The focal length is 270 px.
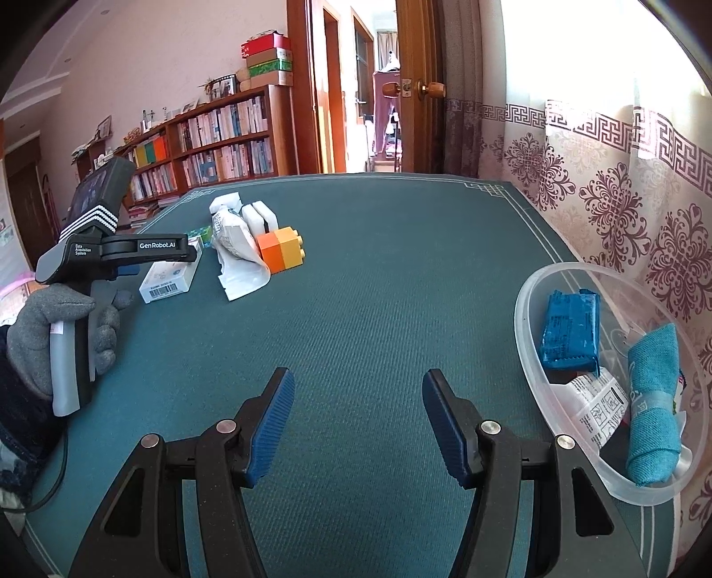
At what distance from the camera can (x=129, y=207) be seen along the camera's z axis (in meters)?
1.635

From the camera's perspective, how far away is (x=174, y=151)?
4.358 ft

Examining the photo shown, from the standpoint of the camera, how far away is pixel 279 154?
1.283 meters

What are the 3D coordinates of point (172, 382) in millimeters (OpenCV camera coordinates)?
(-142, 63, 170)

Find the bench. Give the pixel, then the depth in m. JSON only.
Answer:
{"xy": [378, 311], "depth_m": 0.219}

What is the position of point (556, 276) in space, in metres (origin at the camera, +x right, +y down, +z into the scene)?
(0.178, -0.022, 0.195)

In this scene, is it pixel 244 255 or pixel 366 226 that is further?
pixel 366 226

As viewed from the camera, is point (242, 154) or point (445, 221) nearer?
point (445, 221)

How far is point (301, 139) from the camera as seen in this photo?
136.6 centimetres

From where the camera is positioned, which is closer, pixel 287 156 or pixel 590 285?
pixel 590 285

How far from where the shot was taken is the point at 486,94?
60.9 centimetres

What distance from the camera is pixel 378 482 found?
120 millimetres

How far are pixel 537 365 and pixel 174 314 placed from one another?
0.302 m

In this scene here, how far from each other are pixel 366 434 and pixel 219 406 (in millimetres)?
98

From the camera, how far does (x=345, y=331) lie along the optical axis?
206 millimetres

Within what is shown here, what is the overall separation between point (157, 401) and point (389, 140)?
3176mm

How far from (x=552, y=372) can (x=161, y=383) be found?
0.942ft

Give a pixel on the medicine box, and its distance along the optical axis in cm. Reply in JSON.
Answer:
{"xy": [171, 278], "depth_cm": 24.5}

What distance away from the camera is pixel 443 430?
8.3cm

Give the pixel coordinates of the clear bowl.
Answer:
(530, 338)
